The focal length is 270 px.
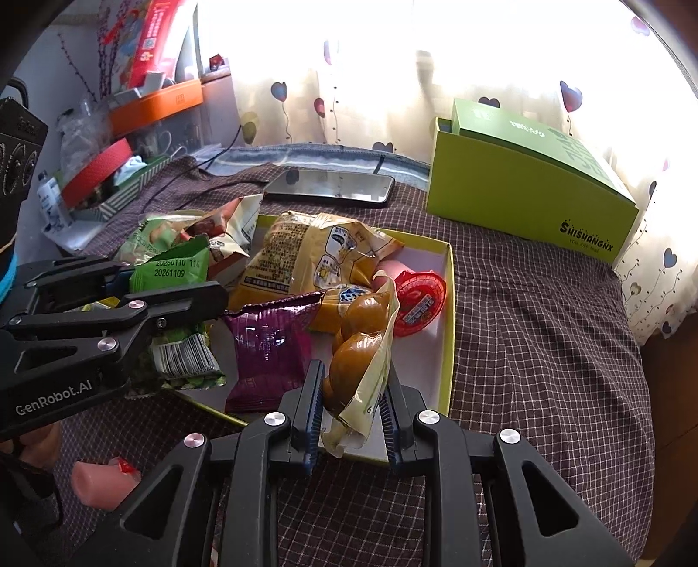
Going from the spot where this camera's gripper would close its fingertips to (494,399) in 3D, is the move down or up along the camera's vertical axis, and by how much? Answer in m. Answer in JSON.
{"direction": "down", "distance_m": 0.026}

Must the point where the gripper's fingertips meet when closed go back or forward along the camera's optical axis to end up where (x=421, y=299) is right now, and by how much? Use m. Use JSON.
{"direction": "forward", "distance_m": 0.027}

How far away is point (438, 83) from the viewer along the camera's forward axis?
35.9 cm

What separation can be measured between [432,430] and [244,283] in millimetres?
128

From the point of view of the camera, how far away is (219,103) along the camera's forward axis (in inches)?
20.53

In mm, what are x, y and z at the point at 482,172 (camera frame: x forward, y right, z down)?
(220, 132, -122)

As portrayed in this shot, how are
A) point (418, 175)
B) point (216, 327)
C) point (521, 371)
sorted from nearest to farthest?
point (521, 371) → point (216, 327) → point (418, 175)

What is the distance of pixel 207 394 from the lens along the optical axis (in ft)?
0.463

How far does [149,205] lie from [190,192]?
0.270 ft

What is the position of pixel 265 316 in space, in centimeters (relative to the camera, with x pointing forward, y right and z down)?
(12.5, -4.0, 1.0)

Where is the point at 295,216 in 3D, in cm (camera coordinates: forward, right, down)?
(16.4, -3.4, -5.1)

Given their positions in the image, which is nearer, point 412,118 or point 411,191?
point 411,191

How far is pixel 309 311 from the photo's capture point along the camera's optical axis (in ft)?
0.426

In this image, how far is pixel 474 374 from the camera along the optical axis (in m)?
0.152

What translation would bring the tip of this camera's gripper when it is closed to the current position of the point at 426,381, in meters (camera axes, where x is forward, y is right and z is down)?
(0.019, 0.045, 0.014)

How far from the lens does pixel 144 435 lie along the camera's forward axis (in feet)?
0.390

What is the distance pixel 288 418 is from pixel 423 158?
0.525 m

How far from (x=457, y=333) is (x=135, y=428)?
0.762 feet

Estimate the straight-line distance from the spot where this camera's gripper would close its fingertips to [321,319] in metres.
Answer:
0.037

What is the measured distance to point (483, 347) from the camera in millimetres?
163

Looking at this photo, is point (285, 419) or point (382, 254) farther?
point (382, 254)

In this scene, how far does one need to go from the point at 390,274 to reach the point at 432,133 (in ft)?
1.429

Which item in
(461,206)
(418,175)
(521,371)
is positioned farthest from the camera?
(418,175)

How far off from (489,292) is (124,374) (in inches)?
9.21

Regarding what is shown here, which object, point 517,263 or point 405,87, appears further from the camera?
point 405,87

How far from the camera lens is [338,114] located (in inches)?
16.18

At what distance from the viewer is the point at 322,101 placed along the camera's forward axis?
463 millimetres
